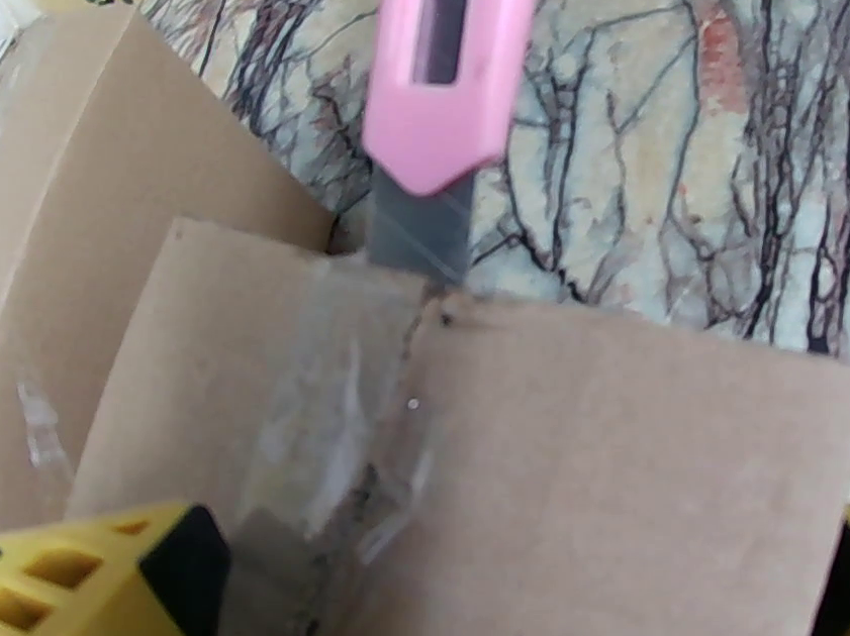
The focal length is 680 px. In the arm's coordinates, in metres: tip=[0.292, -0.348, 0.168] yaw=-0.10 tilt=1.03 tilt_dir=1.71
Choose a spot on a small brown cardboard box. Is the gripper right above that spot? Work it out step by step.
Small brown cardboard box: pixel (602, 572)
Where the gripper would land: (479, 531)
Gap right in the picture: about 0.020 m
Gap up in the picture: about -0.006 m
Picture right, in the arm's axes = (cos(yaw), sin(yaw)) = (cos(-0.10), sin(-0.10)) = (0.995, -0.100)
Picture up, in the arm's axes = (-sin(yaw), cos(yaw)) = (0.100, 0.995)
Move = gap right * picture right + gap up * picture up = 0.020 * (0.995, -0.100) + (-0.006) * (0.100, 0.995) = (0.019, -0.008) m
New position = tip + move = (0.292, -0.348) + (0.019, -0.008) = (0.311, -0.356) m
Length of the move = sqrt(0.019^2 + (-0.008)^2) = 0.021 m
Lined up (within 0.02 m)? 0.021 >= 0.02, so no
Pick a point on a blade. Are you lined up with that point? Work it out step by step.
Blade: pixel (423, 235)
Where the gripper would land: (479, 531)
Gap right in the picture: about -0.004 m
Gap up in the picture: about 0.045 m
Picture right, in the arm's axes = (cos(yaw), sin(yaw)) = (cos(-0.10), sin(-0.10)) = (0.995, -0.100)
Picture up, in the arm's axes = (-sin(yaw), cos(yaw)) = (0.100, 0.995)
Move = gap right * picture right + gap up * picture up = -0.004 * (0.995, -0.100) + 0.045 * (0.100, 0.995) = (0.001, 0.045) m
New position = tip + move = (0.292, -0.348) + (0.001, 0.045) = (0.293, -0.303) m
Length of the move = sqrt(0.001^2 + 0.045^2) = 0.045 m
Lined up (within 0.02 m)? 0.045 >= 0.02, so no
